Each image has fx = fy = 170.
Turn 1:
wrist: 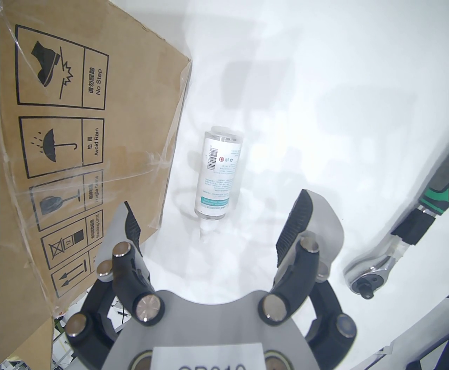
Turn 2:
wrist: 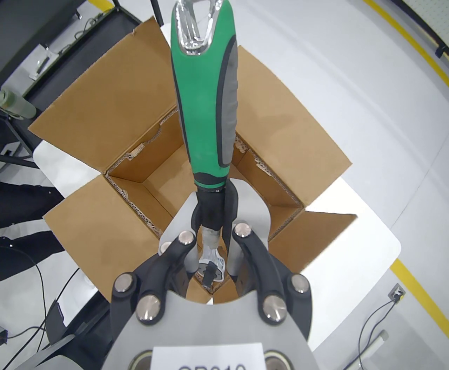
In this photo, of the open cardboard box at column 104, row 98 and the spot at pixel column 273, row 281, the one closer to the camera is the spot at pixel column 273, row 281.
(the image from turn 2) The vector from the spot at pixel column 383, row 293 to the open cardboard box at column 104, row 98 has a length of 179.3 centimetres.
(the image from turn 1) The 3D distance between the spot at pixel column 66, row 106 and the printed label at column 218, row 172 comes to 12.4 centimetres.
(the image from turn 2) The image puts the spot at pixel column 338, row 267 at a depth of 46.4 centimetres.
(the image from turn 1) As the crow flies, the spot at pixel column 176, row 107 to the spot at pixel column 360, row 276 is 27.8 centimetres.
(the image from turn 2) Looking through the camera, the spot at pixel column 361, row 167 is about 117.1 centimetres away.
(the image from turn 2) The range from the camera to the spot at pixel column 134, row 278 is 7.0 centimetres.
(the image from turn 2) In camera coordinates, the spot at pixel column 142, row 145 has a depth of 32.2 centimetres.
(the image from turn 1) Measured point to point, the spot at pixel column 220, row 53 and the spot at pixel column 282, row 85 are 7.5 centimetres apart.
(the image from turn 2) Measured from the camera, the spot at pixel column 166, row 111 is 31.1 centimetres away.
